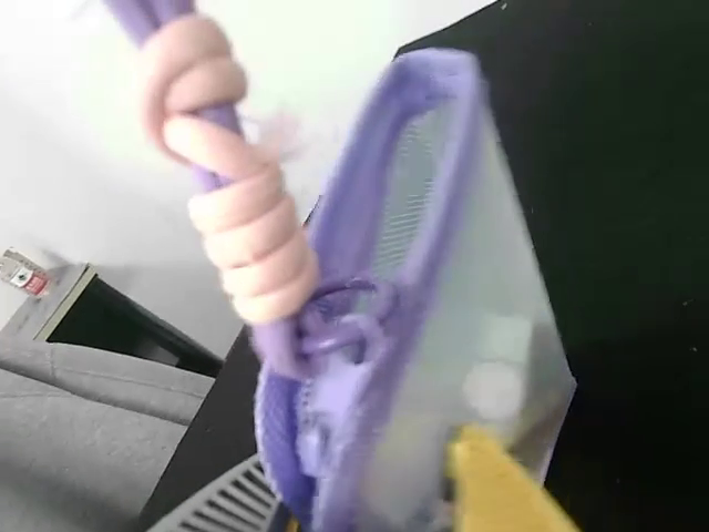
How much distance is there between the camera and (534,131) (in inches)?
14.10

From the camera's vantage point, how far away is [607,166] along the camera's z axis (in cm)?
30.1

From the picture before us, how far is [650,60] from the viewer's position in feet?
1.05

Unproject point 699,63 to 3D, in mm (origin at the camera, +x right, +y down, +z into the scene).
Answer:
(209, -115, 293)

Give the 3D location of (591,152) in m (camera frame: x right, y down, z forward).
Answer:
(0.155, -0.067, 0.315)

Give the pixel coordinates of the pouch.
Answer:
[465, 276]

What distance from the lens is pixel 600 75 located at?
0.34 metres

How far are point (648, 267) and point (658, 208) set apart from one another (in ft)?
0.12

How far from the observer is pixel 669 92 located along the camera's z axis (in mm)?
298

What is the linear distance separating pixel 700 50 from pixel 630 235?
130mm

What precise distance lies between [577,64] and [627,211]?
14.3cm

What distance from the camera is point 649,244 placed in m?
0.26

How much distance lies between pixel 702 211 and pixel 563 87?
151 mm

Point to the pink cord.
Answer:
[238,222]

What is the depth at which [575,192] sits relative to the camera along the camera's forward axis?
30.8cm

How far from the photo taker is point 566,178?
0.32 m
